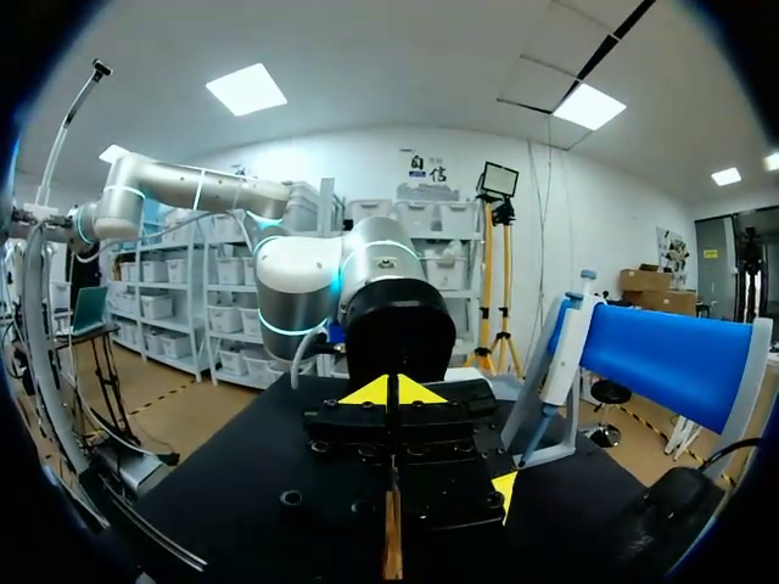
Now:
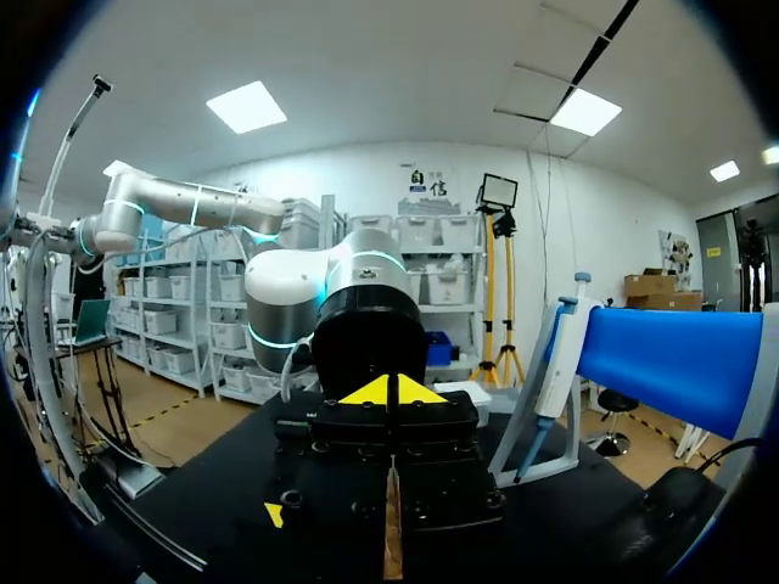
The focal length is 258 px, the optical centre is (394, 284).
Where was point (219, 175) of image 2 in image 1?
[216, 157]
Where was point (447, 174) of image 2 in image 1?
[447, 160]
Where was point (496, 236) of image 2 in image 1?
[494, 224]
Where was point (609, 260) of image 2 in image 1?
[606, 254]
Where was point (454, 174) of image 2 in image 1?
[454, 161]
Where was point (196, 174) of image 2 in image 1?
[193, 156]
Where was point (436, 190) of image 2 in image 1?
[435, 176]
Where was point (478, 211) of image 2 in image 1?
[478, 198]
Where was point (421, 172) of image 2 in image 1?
[421, 157]
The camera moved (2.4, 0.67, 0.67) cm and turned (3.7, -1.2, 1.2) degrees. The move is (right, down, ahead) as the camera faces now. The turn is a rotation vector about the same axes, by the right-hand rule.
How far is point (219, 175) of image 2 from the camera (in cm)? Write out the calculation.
Match in image 1: (216, 157)
Lens distortion: too large to triangulate
Depth by eye ≈ 251.0 cm
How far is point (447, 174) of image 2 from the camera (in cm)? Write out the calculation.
Match in image 1: (447, 160)
Lens distortion: too large to triangulate
Depth by eye ≈ 237.8 cm
